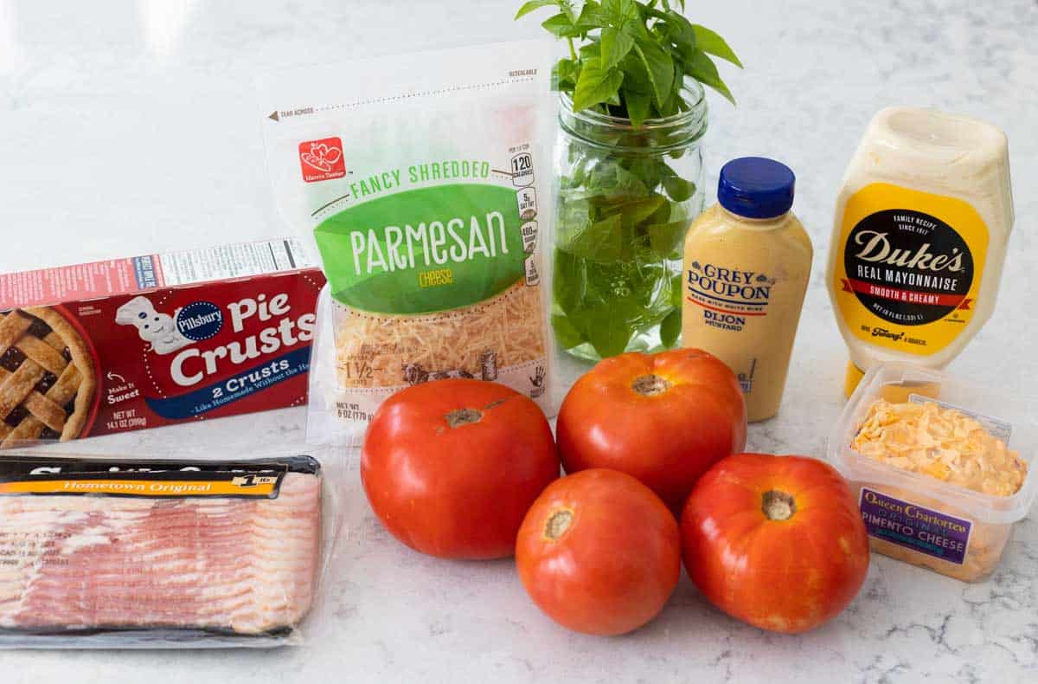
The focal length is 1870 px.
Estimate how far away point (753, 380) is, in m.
1.087
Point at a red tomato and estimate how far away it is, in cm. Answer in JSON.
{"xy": [458, 467], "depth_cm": 96.8}
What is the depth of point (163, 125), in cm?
139.5
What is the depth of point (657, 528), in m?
0.930
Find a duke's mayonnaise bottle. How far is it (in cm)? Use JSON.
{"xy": [919, 238], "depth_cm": 104.0}
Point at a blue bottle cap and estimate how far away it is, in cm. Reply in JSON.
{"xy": [756, 187], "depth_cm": 100.8}
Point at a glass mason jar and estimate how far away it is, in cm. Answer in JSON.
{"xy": [624, 228], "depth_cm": 107.8}
